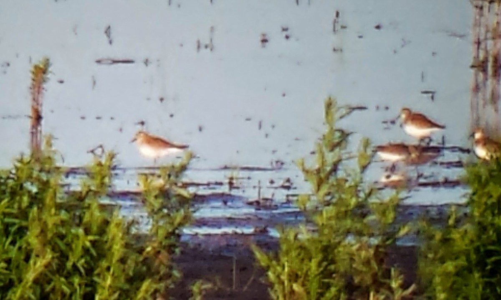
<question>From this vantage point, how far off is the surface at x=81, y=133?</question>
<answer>4.10 metres</answer>
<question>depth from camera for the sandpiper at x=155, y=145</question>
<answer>4.09 metres</answer>
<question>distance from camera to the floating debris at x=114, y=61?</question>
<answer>4.09 metres</answer>
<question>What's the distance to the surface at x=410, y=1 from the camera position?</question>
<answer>4.12 metres</answer>
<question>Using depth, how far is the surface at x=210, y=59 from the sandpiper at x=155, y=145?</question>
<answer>0.33 metres</answer>
